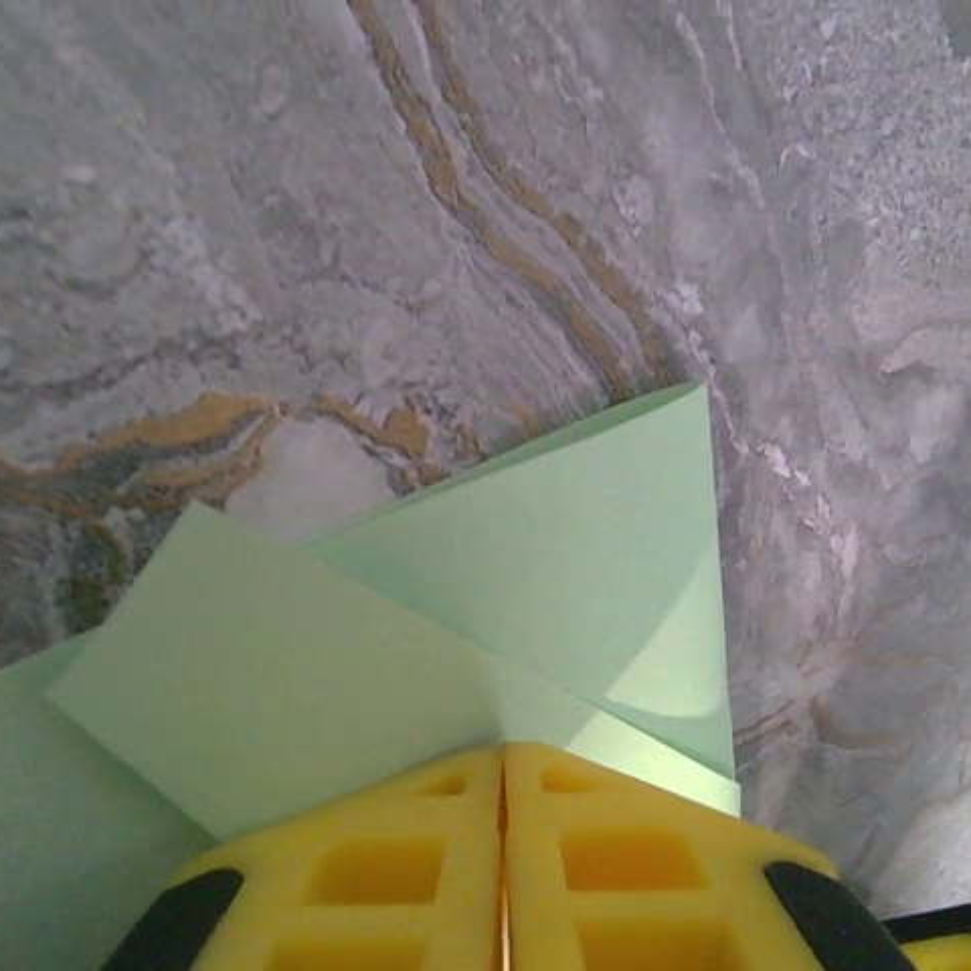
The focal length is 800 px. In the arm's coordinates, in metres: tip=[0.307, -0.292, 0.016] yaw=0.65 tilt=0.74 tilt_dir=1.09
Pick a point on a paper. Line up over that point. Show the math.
Paper: at (514, 549)
Where the gripper would land: (486, 780)
Error right in the picture ≈ 0.003 m
Error up in the picture ≈ 0.028 m
Picture right, in the arm's axes = (cos(yaw), sin(yaw)) = (cos(0.65), sin(0.65)) = (0.796, 0.605)
Picture up, in the arm's axes = (-sin(yaw), cos(yaw)) = (-0.605, 0.796)
Move = error right * picture right + error up * picture up = 0.003 * (0.796, 0.605) + 0.028 * (-0.605, 0.796) = (-0.015, 0.024) m
Goal = tip + move = (0.307, -0.292) + (-0.015, 0.024) = (0.292, -0.268) m
Distance to move = sqrt((-0.015)^2 + 0.024^2) = 0.028 m
Lined up before moving (within 0.02 m)? 0.028 >= 0.02, so no
